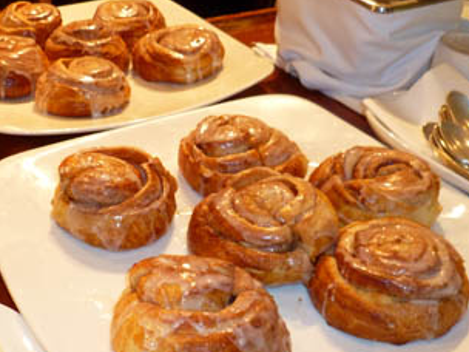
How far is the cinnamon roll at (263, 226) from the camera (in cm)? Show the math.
Edges: (203, 198), (325, 251)
Real size ~ 9.7 cm
Size in the image = sqrt((325 - 203)**2 + (251 - 198)**2) = 133 px
Focal length ~ 620 px
Depth = focal length * real size / size in the image = 620 * 9.7 / 133 = 45.2 cm
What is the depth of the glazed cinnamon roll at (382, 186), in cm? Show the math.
Edges: (309, 181), (440, 184)
Real size ~ 10.4 cm
Size in the image = sqrt((440 - 309)**2 + (184 - 181)**2) = 131 px
Depth = focal length * real size / size in the image = 620 * 10.4 / 131 = 49.2 cm
